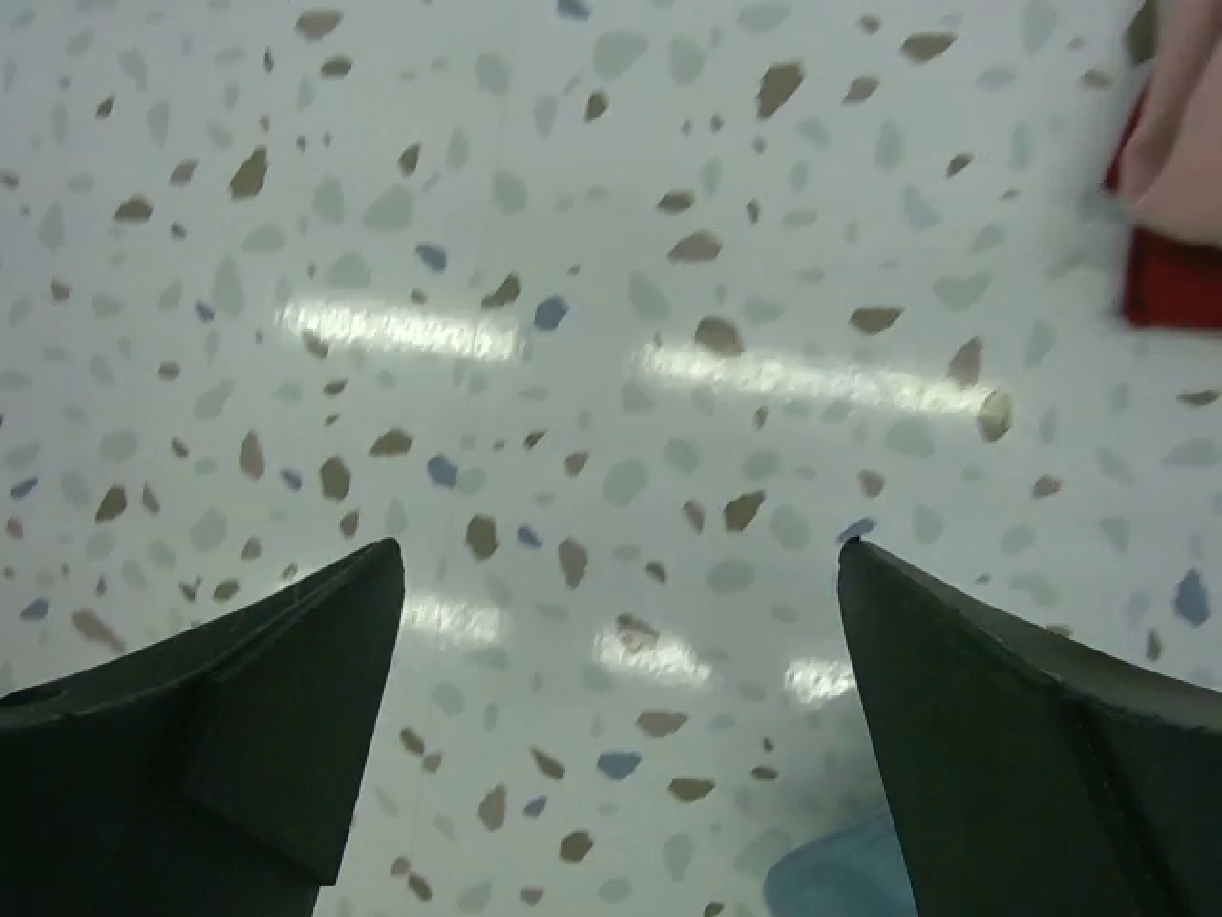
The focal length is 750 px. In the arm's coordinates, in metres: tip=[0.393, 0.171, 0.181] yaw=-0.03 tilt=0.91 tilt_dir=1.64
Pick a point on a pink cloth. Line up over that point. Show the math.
Pink cloth: pixel (1173, 153)
Where the gripper would land: (675, 522)
Error right in the picture ≈ 0.177 m
Error up in the picture ≈ 0.132 m
Picture right, in the arm's axes = (cos(yaw), sin(yaw)) = (cos(-0.03), sin(-0.03)) = (1.000, -0.030)
Picture up, in the arm's axes = (-sin(yaw), cos(yaw)) = (0.030, 1.000)
Move = error right × picture right + error up × picture up = 0.177 × (1.000, -0.030) + 0.132 × (0.030, 1.000) = (0.181, 0.127) m
Target = tip + move = (0.393, 0.171) + (0.181, 0.127) = (0.574, 0.298) m
Distance to move = √(0.181² + 0.127²) = 0.221 m
Lined up before moving (within 0.02 m)? 0.221 ≥ 0.02, so no
